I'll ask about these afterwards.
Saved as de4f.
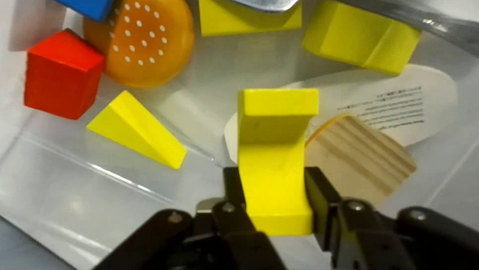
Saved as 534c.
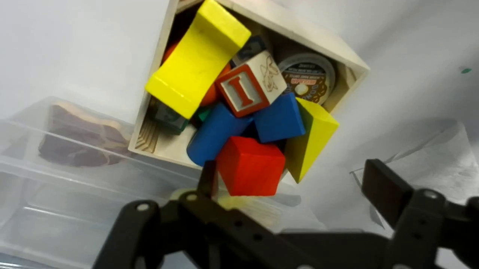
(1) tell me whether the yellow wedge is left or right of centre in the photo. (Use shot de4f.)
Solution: left
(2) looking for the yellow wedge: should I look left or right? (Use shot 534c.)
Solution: right
